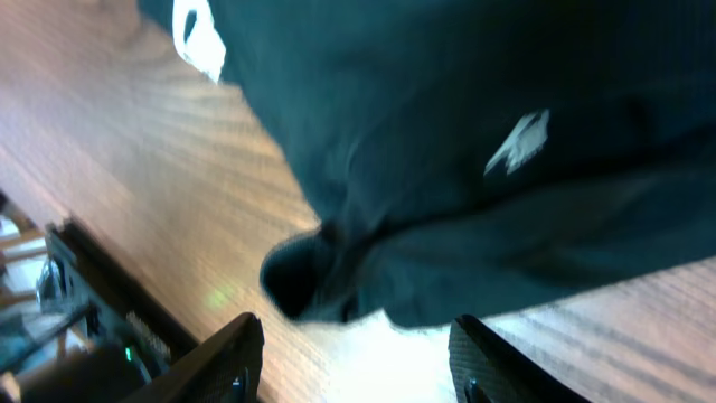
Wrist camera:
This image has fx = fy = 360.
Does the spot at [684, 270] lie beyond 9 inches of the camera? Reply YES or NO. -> NO
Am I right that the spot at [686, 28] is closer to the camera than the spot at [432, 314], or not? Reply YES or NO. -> YES
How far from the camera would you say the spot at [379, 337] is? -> Around 7.1 inches
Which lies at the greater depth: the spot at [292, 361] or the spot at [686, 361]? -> The spot at [292, 361]
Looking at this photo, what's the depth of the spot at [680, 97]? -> Around 3.6 inches
